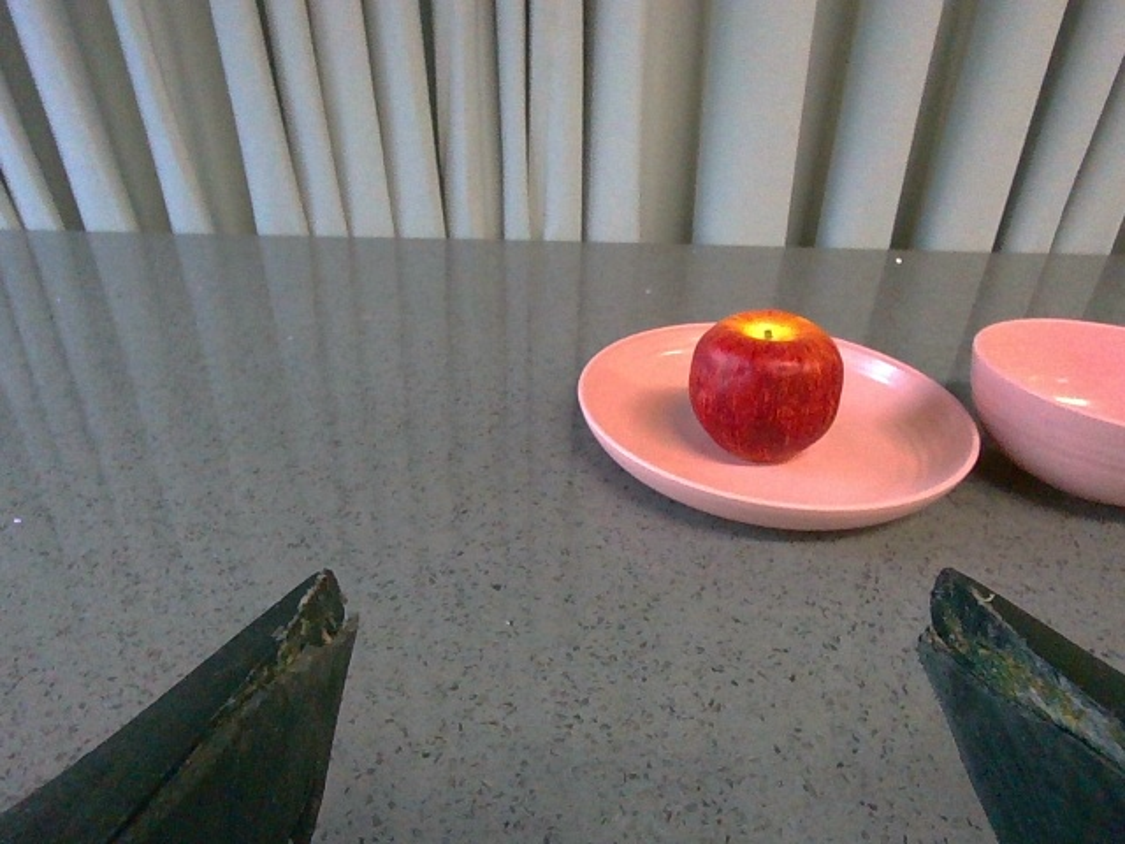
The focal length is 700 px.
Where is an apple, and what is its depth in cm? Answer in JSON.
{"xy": [765, 385], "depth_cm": 30.8}
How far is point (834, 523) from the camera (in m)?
0.28
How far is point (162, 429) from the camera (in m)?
0.38
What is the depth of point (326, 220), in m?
0.71
